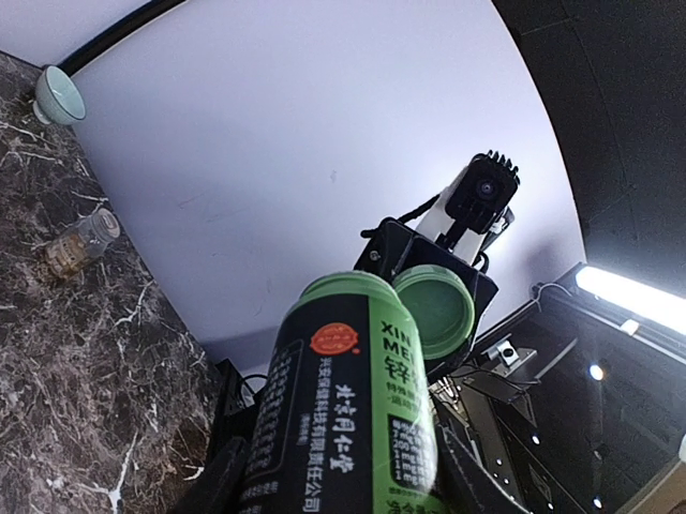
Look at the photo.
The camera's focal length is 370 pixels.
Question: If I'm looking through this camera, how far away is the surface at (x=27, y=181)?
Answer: about 35.7 centimetres

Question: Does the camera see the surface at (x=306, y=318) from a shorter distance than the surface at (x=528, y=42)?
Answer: yes

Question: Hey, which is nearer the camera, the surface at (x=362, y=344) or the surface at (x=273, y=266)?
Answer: the surface at (x=362, y=344)

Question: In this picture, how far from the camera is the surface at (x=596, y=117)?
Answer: about 232.5 centimetres

